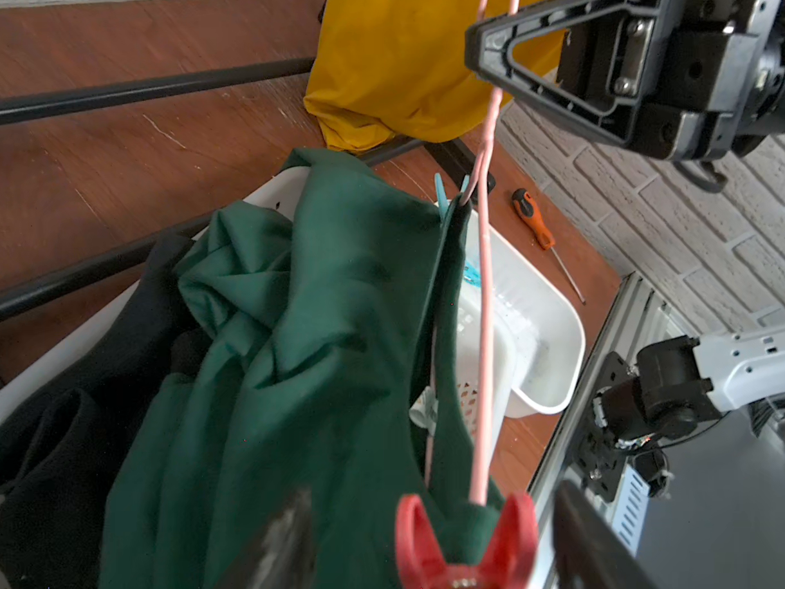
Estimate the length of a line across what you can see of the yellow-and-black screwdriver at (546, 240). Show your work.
Physical size ≈ 19.9 cm
Edges: (516, 190), (584, 304)
Apparent size = √((584 - 516)² + (304 - 190)²) = 133 px
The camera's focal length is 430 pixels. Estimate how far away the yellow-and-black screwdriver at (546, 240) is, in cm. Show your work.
Depth = focal length × physical size / apparent size = 430 × 19.9 / 133 = 64.3 cm
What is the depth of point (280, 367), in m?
0.23
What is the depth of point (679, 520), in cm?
54.1
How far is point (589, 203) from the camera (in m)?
0.79
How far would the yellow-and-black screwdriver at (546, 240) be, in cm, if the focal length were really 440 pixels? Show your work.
Depth = focal length × physical size / apparent size = 440 × 19.9 / 133 = 65.8 cm
